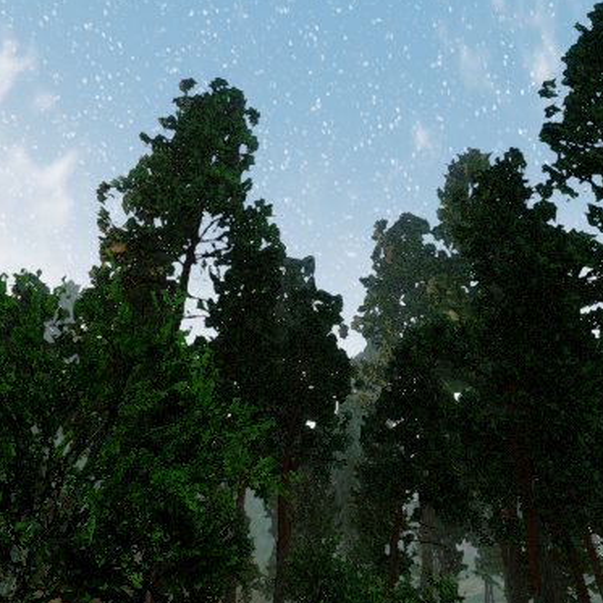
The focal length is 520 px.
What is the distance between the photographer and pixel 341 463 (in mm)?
45027

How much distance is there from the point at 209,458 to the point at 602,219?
32.9 metres

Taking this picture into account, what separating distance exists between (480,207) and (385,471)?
22.3m

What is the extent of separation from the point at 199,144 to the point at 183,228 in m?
11.5

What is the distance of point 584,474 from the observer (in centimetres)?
2905

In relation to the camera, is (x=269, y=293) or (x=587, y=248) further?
(x=269, y=293)

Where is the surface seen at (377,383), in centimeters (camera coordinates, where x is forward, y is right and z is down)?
(7392, 983, 1081)

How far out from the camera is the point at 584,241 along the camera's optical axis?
38.3 metres

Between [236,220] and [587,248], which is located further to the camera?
[236,220]

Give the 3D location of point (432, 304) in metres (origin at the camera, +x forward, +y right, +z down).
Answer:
(76.04, 17.82, 0.03)

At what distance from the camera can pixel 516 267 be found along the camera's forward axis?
128 ft

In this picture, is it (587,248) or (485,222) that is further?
(485,222)

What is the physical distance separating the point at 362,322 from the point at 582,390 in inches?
2020

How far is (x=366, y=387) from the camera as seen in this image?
3125 inches

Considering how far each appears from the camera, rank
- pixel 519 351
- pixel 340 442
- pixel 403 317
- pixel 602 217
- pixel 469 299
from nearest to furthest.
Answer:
pixel 519 351, pixel 602 217, pixel 340 442, pixel 469 299, pixel 403 317

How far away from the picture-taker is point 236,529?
42068 mm

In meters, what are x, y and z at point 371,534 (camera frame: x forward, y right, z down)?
(61.85, 7.19, 25.40)

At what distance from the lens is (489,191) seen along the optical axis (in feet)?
139

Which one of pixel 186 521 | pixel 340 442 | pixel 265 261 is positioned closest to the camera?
pixel 186 521

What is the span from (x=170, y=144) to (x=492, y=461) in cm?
4103

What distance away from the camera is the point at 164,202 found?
41.3m

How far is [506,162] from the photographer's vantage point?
43106mm

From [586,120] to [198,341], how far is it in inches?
1309
